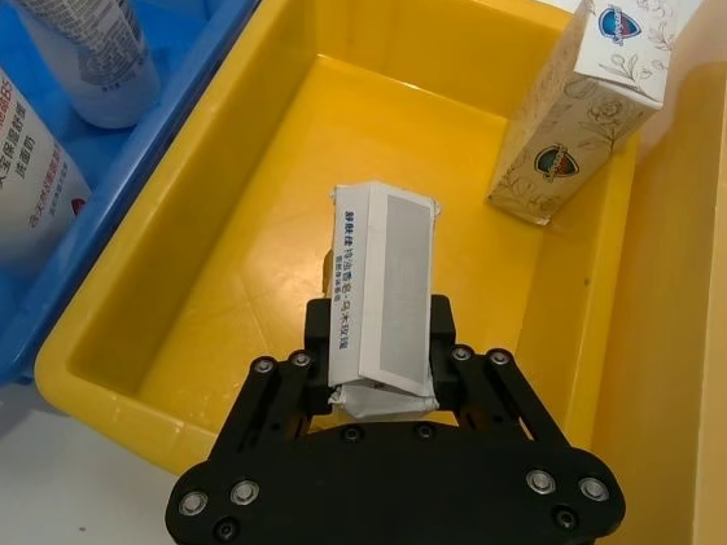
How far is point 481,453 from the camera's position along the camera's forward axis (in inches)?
4.56

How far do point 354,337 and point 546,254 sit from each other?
0.142 metres

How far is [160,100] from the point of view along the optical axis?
0.648 feet

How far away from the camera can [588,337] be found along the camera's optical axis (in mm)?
183

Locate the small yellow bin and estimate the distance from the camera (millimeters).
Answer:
[176, 247], 203 millimeters

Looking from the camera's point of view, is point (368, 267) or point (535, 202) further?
point (535, 202)

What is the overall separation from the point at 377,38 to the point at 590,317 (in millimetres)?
180

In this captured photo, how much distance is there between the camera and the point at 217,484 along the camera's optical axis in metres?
0.109

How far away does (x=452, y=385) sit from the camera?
0.497 ft

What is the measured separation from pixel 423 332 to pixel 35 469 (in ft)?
0.576

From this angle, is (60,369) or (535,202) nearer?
(60,369)

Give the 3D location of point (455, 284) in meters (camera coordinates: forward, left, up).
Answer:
(0.254, -0.046, -0.006)

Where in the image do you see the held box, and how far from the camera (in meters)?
[382, 295], 0.152 meters

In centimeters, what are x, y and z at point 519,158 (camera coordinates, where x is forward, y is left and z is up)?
(23.2, -7.1, 5.2)

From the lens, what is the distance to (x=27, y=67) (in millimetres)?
265

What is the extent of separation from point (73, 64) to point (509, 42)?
199 mm

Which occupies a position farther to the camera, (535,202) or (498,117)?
(498,117)

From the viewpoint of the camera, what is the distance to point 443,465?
113mm

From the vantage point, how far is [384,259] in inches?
6.07
